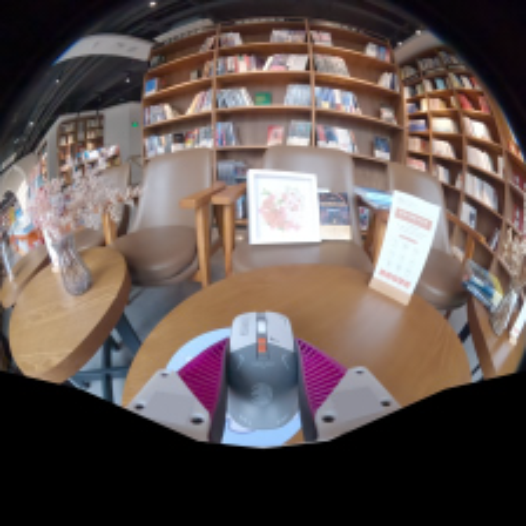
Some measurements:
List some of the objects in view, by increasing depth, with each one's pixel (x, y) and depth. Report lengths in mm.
- light blue mouse pad: [235, 433], 170 mm
- round wooden side table: [412, 351], 255 mm
- white sign board: [412, 224], 308 mm
- white framed floral picture: [282, 207], 783 mm
- book: [334, 210], 830 mm
- brown leather chair: [167, 240], 833 mm
- brown leather chair: [334, 170], 852 mm
- brown leather chair: [118, 177], 1000 mm
- book: [381, 144], 1438 mm
- book: [261, 97], 1455 mm
- book: [275, 132], 1679 mm

